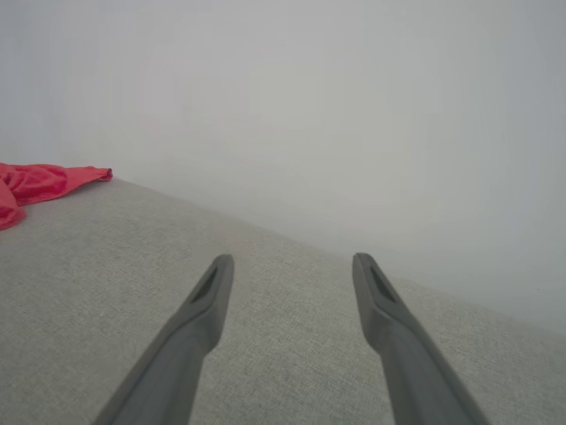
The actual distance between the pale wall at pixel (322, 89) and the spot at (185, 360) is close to 14.8 in.
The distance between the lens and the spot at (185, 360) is 2.8 in.
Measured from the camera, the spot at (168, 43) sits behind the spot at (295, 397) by 10.0 in.
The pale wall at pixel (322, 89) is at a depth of 15.0 in.
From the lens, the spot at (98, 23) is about 19.8 in away.
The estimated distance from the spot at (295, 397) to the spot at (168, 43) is 19.7 in.
